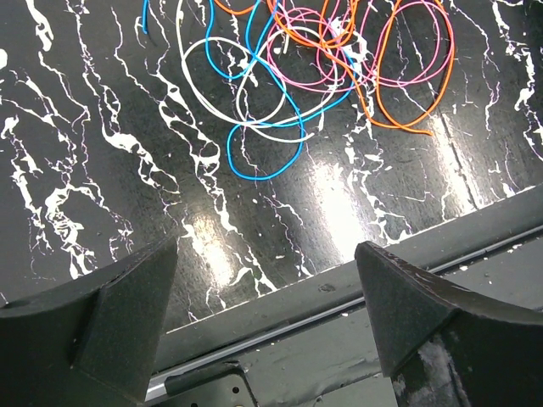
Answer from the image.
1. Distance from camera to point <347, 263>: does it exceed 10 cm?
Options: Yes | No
Yes
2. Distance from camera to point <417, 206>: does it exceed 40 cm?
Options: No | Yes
No
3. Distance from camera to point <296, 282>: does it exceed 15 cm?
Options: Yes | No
Yes
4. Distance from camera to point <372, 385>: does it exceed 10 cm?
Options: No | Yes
Yes
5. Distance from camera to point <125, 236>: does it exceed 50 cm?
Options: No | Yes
No
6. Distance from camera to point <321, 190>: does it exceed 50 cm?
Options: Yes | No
No
